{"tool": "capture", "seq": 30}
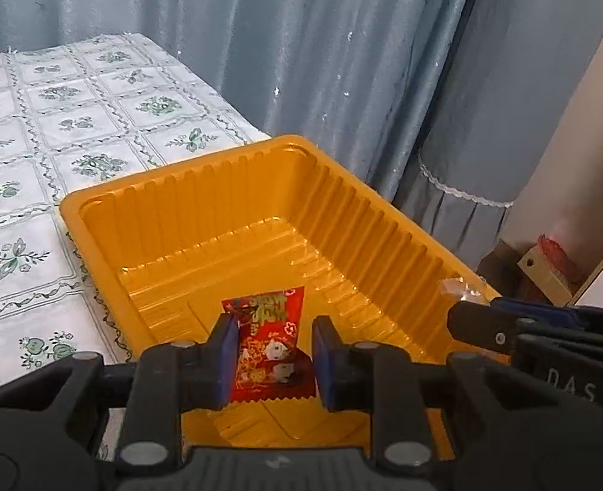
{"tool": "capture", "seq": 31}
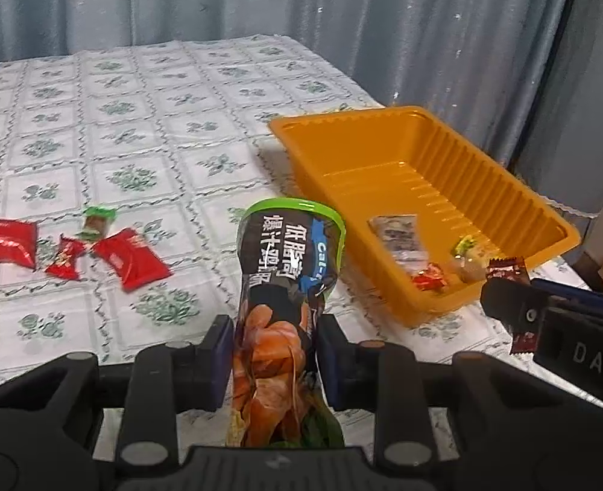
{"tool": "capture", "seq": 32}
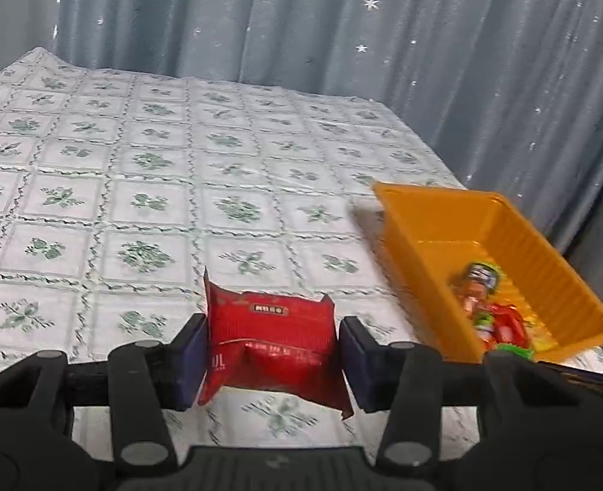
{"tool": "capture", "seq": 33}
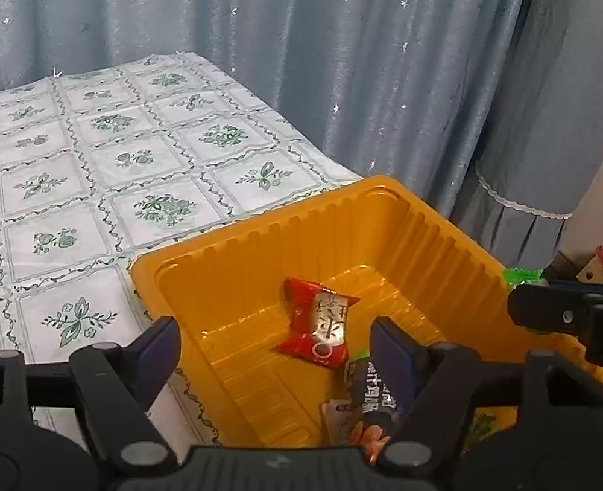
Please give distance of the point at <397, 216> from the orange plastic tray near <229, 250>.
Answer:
approximately 136 mm
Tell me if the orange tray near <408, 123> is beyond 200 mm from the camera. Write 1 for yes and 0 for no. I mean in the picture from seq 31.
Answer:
1
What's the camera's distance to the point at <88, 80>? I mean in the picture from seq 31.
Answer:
approximately 613 mm
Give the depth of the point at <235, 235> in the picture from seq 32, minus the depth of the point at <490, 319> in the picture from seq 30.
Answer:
289 mm
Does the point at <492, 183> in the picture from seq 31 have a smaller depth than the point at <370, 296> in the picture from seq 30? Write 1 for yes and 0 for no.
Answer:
0
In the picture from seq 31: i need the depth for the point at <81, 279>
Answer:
approximately 343 mm
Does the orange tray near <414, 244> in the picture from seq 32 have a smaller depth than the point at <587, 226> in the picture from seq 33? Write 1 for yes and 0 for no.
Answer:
1
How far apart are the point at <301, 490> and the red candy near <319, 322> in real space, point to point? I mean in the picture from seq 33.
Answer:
approximately 227 mm
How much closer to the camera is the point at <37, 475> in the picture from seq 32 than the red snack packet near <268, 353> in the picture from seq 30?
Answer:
98 mm
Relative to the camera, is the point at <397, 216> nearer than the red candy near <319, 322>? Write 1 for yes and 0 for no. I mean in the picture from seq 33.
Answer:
0
